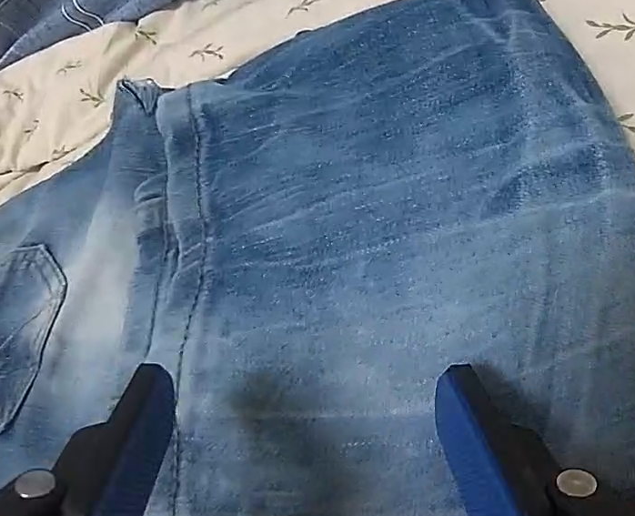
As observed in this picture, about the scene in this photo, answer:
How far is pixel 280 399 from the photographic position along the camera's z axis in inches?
5.53

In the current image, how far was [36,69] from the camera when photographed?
0.39 meters

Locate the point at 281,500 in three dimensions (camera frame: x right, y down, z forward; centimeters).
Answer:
(-0.8, 6.0, 12.8)

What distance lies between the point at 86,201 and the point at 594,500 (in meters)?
0.25

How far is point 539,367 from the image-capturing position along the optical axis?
4.42 inches

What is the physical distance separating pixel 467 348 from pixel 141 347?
0.11 metres

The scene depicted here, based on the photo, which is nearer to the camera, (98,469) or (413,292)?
(98,469)

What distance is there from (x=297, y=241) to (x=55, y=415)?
118mm

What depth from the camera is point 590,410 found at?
0.330 ft

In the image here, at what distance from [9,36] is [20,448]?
35.9 centimetres

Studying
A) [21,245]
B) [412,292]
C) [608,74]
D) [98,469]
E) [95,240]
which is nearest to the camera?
[98,469]

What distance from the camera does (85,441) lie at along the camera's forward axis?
0.290 ft

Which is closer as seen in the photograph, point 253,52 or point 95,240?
point 95,240

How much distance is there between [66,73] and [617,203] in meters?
0.39

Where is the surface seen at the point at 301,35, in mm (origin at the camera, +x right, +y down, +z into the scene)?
(-5, -79, 189)

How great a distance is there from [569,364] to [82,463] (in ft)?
0.31

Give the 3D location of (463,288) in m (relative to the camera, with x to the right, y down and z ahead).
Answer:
(0.035, 0.007, 0.130)

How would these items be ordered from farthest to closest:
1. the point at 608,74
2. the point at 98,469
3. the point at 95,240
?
the point at 95,240 → the point at 608,74 → the point at 98,469

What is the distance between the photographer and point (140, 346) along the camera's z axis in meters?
0.18

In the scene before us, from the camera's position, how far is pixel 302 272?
0.15 m

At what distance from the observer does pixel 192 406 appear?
147 millimetres

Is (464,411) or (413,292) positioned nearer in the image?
(464,411)

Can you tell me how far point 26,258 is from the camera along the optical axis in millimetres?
252
